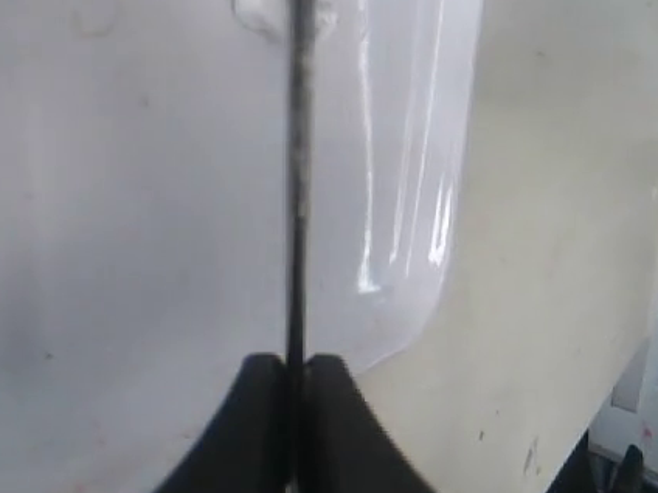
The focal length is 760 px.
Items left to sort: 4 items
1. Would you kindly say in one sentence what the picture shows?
It shows a close-up of a thin, dark rod at the tips of a gripper, in front of a glossy whitish object on a pale, marked surface.
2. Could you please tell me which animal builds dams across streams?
The beaver.
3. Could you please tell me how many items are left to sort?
There are 4 items left to sort.
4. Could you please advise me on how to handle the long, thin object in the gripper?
Please hold it gently but firmly and move it slowly so that it doesn't bend or slip.
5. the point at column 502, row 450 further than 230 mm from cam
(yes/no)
Yes.
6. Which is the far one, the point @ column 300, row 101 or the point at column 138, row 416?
point @ column 300, row 101
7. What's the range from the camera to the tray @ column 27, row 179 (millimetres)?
135
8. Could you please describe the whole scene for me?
A thin, dark rod runs down from the top of the view to a pair of dark gripper fingers at the bottom. Behind it is a smooth, whitish object with a rounded corner and shiny highlights, resting on a pale surface with a few dark marks. Some dark and light items are partly visible at the lower right.
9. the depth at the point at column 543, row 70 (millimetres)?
356
